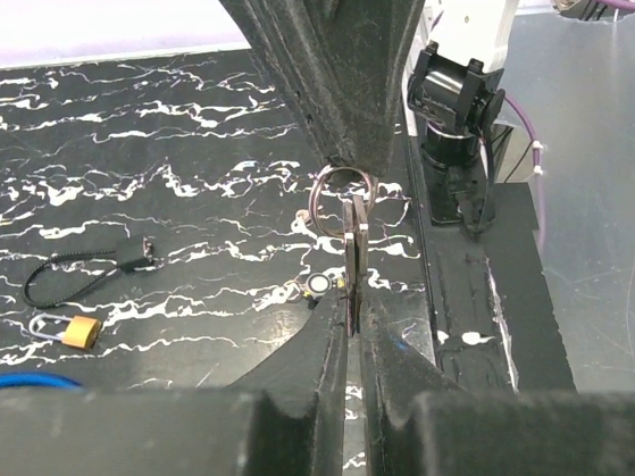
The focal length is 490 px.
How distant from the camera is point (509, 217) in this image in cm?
52.6

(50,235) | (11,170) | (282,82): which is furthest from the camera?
(11,170)

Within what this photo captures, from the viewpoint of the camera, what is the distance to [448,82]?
45.2cm

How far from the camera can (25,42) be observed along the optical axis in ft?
2.544

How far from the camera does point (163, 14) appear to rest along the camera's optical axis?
0.732 metres

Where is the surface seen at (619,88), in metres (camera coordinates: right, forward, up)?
(0.393, 0.604, 0.195)

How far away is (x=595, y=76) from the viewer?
2.034 ft

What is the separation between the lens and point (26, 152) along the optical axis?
656 millimetres

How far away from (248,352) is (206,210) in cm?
18.0

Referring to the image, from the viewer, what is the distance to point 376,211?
549mm

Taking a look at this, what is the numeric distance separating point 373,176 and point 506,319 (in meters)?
0.402

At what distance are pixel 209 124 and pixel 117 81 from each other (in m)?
0.169

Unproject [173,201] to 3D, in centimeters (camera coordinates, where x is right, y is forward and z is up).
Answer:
(-16.6, 58.9, 4.2)

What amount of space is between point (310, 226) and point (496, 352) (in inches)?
9.28

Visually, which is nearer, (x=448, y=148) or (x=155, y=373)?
(x=155, y=373)

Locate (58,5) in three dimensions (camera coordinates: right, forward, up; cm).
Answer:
(-36.2, 72.3, 32.8)

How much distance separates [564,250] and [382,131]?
45.8 cm

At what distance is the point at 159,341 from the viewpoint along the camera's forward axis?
1.643 ft

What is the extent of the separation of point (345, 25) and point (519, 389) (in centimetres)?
41.5

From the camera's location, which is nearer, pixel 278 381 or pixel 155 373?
pixel 278 381

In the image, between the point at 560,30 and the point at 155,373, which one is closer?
the point at 155,373

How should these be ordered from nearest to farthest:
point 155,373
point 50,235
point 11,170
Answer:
point 155,373
point 50,235
point 11,170

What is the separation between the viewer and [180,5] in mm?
718
